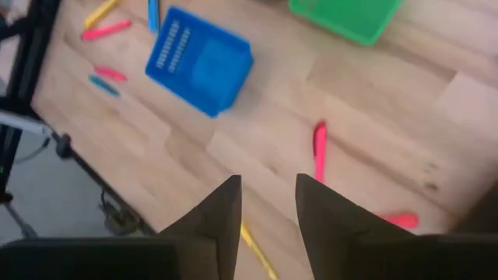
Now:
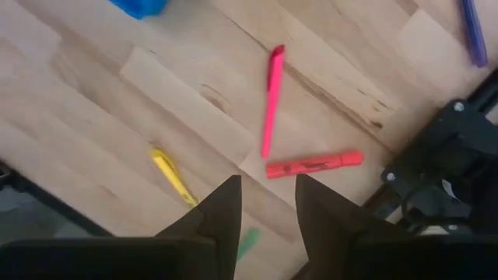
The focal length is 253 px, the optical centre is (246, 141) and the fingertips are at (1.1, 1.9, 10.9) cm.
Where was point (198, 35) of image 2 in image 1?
[258, 119]
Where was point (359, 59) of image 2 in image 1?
[401, 127]
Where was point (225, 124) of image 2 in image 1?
[282, 187]
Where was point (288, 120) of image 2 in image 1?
[337, 183]
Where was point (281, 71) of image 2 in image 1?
[324, 141]
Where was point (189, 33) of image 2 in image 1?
[252, 119]
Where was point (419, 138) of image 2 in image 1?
[486, 202]
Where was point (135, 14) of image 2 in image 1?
[210, 116]
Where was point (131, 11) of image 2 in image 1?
[210, 113]
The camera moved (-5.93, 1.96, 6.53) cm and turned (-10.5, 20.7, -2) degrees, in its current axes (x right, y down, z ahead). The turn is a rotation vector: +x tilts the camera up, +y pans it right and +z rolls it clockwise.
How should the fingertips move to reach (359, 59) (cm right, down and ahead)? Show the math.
Same point in image 1: (401, 127)
Lens distortion: small
Corrected for the turn = (401, 127) rotated by (10.5, -20.7, 2) degrees = (297, 88)
Disparity in x = 297 - 359 = -62 px
Pixels from centre = 297 - 246 = 51 px
Depth = (focal length * move right - pixels from centre * move ahead) / disparity = (253 * (-5.93) - 51 * 6.53) / (-62) = (-1500.29 - 333.03) / (-62) = -1833.32 / (-62) = 29.6 cm
Right of the camera ~ 13.3 cm
Down from the camera ~ -9.7 cm
Offset = (right, down, depth) - fingertips = (13.3, -9.7, 29.6) - (1.1, 1.9, 10.9) = (12.2, -11.6, 18.7) cm
Between the fingers? no
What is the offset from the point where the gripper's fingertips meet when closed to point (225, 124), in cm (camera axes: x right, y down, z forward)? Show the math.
Same point in image 1: (282, 187)
Lens distortion: small
Corrected for the turn = (282, 187) rotated by (10.5, -20.7, 2) degrees = (189, 140)
Disparity in x = 189 - 225 = -36 px
Pixels from centre = 189 - 246 = -57 px
Depth = (focal length * move right - pixels from centre * move ahead) / disparity = (253 * (-5.93) - (-57) * 6.53) / (-36) = (-1500.29 - (-372.21)) / (-36) = -1128.08 / (-36) = 31.3 cm
Right of the camera = (x - centre x) * depth / focal length = (225 - 246) * 31.3 / 253 = -2.6 cm
Down from the camera = (y - centre y) * depth / focal length = (124 - 141) * 31.3 / 253 = -2.1 cm
Offset = (right, down, depth) - fingertips = (-2.6, -2.1, 31.3) - (1.1, 1.9, 10.9) = (-3.7, -4.0, 20.4) cm
Between the fingers? no
